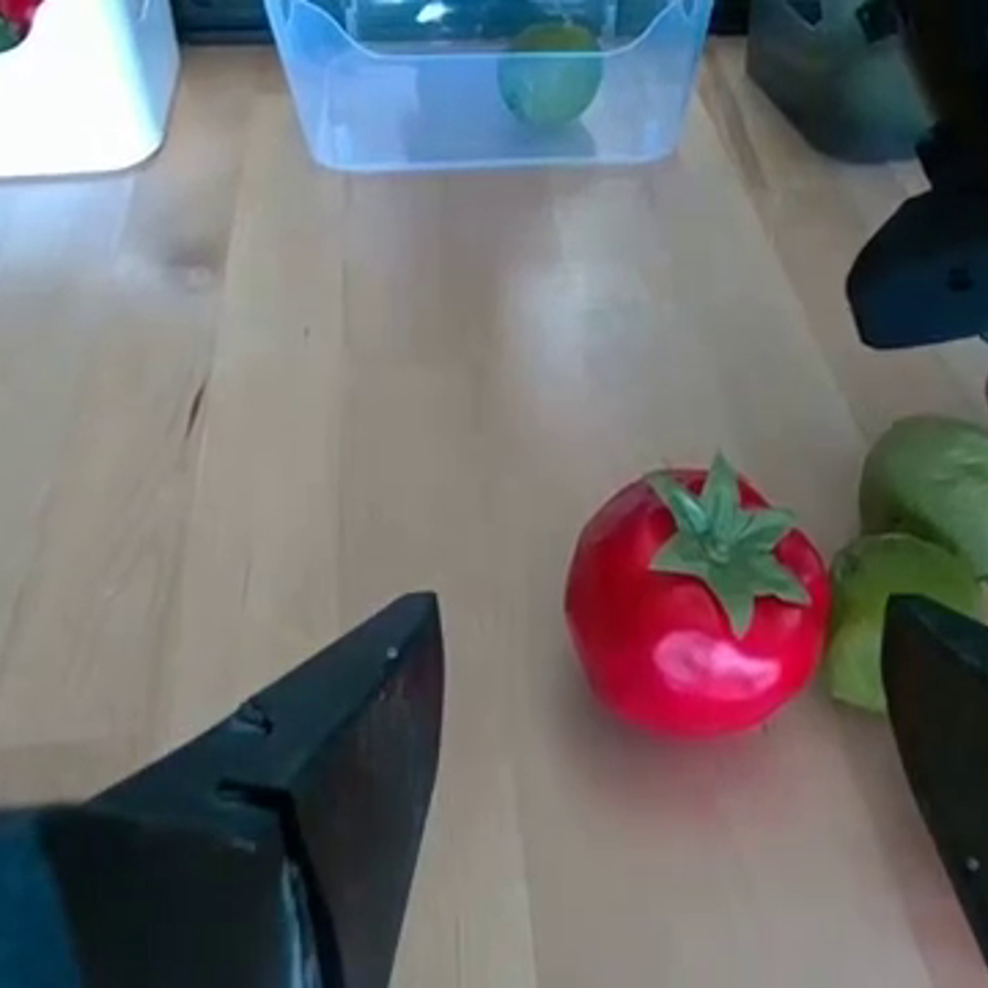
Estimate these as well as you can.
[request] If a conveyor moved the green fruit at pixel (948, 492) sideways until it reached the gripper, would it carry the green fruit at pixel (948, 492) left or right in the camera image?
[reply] left
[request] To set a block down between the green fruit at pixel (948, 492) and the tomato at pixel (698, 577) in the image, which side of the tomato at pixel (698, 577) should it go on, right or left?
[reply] right
